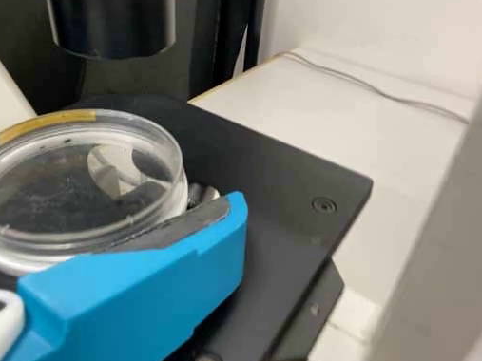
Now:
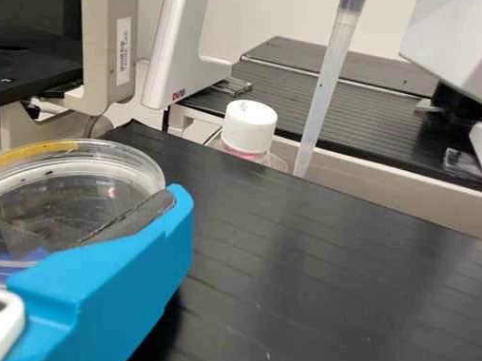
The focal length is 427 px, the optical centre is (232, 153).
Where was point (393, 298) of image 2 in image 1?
out of view
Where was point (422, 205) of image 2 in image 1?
out of view
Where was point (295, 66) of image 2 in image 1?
out of view
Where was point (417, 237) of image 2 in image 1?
out of view
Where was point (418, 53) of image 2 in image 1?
out of view
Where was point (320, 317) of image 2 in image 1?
out of view
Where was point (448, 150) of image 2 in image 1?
out of view
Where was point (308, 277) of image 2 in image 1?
out of view
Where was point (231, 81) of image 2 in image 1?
out of view
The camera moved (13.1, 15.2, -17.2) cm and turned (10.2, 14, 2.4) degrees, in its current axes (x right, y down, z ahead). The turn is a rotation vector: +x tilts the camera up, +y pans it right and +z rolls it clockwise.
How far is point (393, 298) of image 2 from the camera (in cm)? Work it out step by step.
In image 1: out of view, so can't triangulate
Estimated depth ≈ 19.5 cm
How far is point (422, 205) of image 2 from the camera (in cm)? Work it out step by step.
In image 1: out of view, so can't triangulate
Estimated depth ≈ 33.9 cm
